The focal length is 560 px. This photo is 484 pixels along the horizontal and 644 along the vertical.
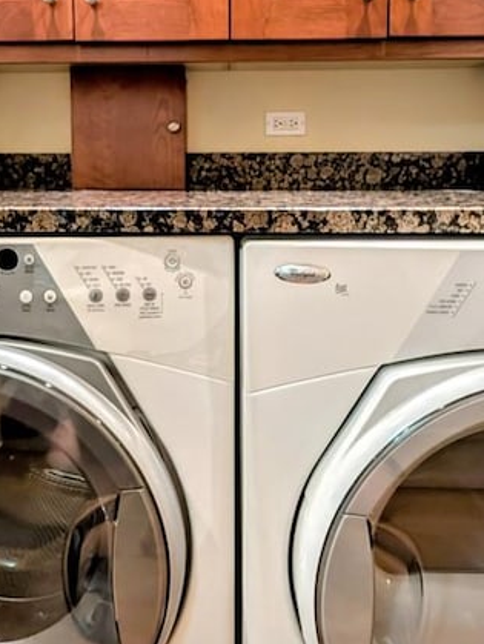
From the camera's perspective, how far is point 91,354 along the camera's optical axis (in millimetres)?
766

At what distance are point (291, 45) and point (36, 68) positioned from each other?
0.69 metres

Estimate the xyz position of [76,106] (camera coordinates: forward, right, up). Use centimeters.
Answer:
(137, -44, 57)

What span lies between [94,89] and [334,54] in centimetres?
62

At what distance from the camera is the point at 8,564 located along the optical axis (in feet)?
2.94

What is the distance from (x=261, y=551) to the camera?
856 millimetres

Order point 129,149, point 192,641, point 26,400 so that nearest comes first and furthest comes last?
1. point 26,400
2. point 192,641
3. point 129,149

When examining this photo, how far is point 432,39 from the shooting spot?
1.18 metres

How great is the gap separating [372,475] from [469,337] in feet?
0.72

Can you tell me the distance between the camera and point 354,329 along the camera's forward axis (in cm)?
77

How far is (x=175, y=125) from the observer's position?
139 centimetres

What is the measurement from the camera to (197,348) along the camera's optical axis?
0.77 m

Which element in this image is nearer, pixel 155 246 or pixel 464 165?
pixel 155 246

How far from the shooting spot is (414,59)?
3.98 ft

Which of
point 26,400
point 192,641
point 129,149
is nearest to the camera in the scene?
point 26,400

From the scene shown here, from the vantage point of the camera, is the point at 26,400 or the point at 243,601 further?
the point at 243,601

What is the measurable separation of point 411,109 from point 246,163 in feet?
1.57

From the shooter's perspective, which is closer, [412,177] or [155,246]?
[155,246]

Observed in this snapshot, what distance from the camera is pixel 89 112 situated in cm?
137

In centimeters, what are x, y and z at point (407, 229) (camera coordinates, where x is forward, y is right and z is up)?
(75, 22, 13)

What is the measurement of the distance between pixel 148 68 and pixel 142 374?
3.03 ft

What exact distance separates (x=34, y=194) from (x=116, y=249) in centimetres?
56

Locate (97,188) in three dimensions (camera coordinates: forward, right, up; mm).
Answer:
(1434, -390, 366)
